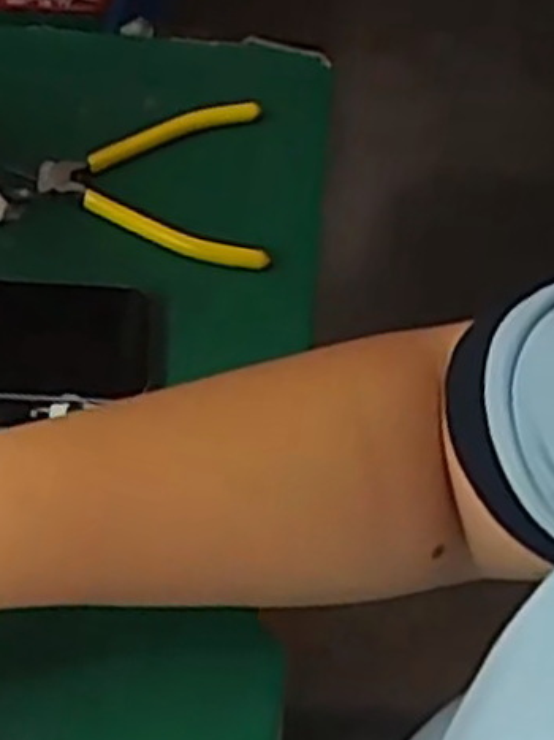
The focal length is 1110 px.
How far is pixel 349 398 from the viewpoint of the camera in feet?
1.345

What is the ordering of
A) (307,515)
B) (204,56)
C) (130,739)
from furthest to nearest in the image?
(204,56) → (130,739) → (307,515)

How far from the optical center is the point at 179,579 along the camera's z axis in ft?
1.300

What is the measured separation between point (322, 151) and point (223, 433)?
1.038ft

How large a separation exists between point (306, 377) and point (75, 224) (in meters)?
0.218

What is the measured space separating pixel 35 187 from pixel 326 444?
0.900ft

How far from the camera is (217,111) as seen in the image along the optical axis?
627mm

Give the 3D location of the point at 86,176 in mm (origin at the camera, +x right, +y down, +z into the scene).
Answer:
(-104, -105, 589)

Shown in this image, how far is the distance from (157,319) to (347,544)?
0.184 m

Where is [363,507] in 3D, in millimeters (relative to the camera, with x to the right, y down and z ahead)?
(29, 47, 392)

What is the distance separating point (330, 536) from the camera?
0.393m

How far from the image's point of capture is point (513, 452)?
358mm

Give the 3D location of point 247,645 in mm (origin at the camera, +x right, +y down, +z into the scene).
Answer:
(-13, 115, 470)

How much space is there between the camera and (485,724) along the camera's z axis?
0.301 m

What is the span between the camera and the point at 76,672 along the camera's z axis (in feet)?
1.476

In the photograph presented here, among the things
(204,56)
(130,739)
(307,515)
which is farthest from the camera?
(204,56)

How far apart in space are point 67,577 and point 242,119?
0.335 m

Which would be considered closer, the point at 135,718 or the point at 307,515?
the point at 307,515

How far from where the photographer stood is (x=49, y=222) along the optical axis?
0.580 meters

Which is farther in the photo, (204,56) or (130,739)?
(204,56)

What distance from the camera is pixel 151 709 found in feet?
1.457
